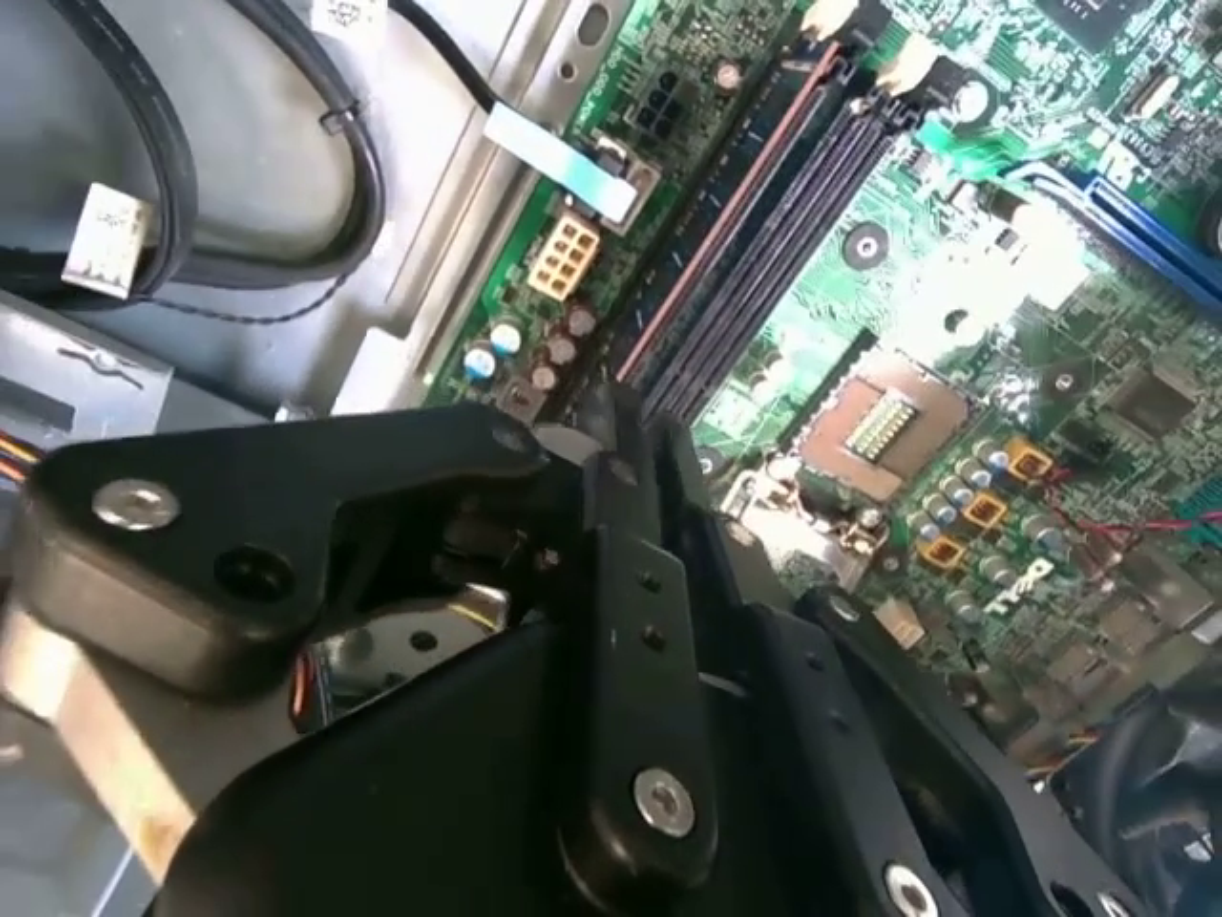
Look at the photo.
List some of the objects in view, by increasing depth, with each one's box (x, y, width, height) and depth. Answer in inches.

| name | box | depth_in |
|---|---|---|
| black RAM slot | [609, 44, 246, 334] | 5.7 |
| black cable | [0, 0, 199, 306] | 6.3 |
| black cable | [390, 0, 110, 111] | 6.5 |
| black cable | [0, 0, 386, 321] | 7.7 |
| black RAM slot | [645, 92, 275, 330] | 7.9 |
| black cable | [1083, 701, 82, 174] | 8.4 |
| green computer motherboard | [430, 0, 792, 762] | 8.5 |

